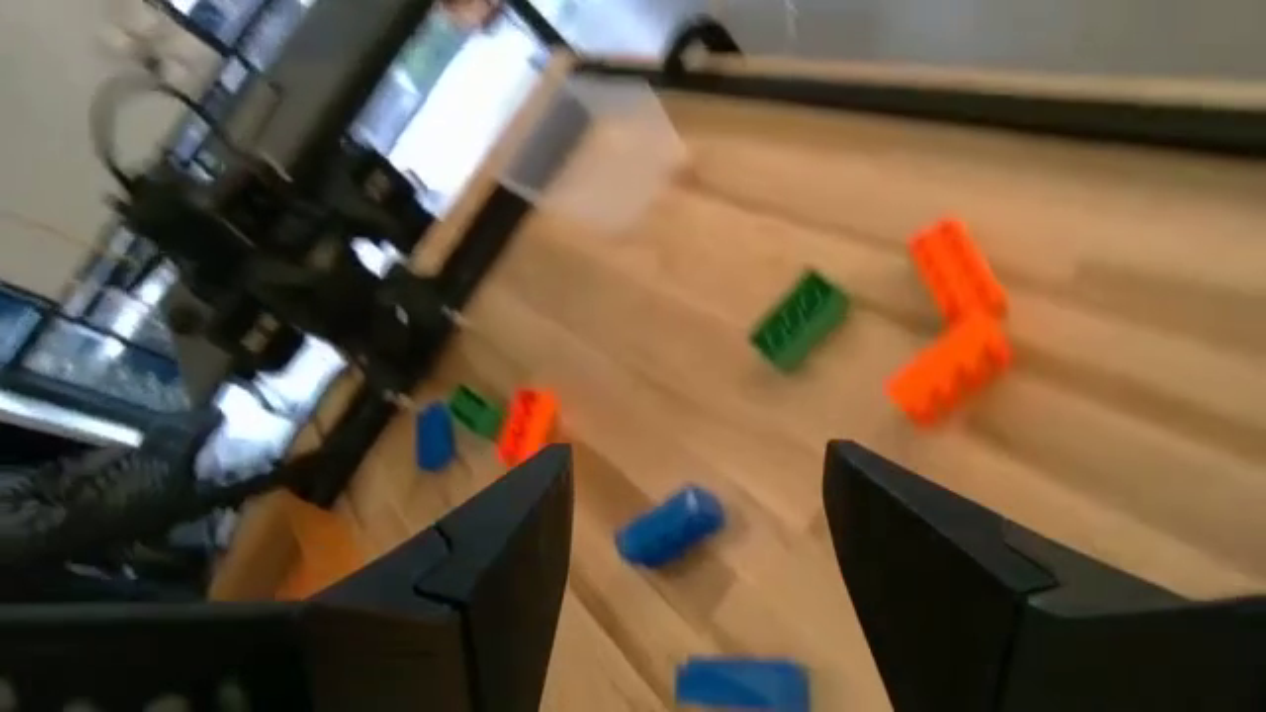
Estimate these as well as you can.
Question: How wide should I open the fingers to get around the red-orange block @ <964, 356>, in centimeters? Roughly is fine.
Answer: 3 centimeters

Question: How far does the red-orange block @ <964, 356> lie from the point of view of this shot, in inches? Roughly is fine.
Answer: 13 inches

